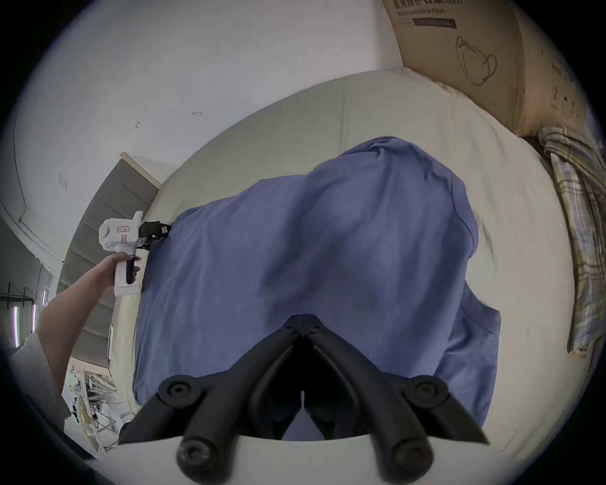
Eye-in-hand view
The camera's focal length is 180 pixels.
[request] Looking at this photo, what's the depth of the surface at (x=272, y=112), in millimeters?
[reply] Depth: 506 mm.
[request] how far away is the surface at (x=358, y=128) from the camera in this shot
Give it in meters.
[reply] The depth is 0.267 m.
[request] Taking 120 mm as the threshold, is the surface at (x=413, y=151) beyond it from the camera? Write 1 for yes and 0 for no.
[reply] 1
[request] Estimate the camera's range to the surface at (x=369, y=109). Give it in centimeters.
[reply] Roughly 28.8 cm.
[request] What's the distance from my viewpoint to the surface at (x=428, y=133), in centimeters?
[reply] Close to 20.0 cm.
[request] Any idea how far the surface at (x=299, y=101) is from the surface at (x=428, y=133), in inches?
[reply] They're about 17.6 in apart.
